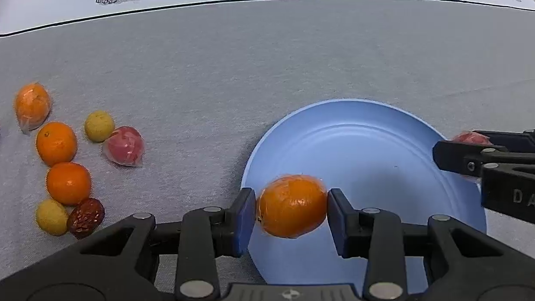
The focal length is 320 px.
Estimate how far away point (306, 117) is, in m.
0.267
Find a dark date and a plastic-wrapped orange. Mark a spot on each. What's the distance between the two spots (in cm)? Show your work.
Dark date: pixel (87, 216), depth ≈ 18.5 cm
Plastic-wrapped orange: pixel (292, 206), depth ≈ 14.8 cm
Offset across the image ≈ 14.6 cm
Depth offset = 18.5 − 14.8 = 3.7 cm
Total distance = √(offset across the image² + depth offset²) = √(14.6² + 3.7²) = 15.1 cm
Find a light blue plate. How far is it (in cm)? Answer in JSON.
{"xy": [371, 149], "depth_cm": 27.4}
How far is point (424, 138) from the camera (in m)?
0.276
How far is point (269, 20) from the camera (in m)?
0.383
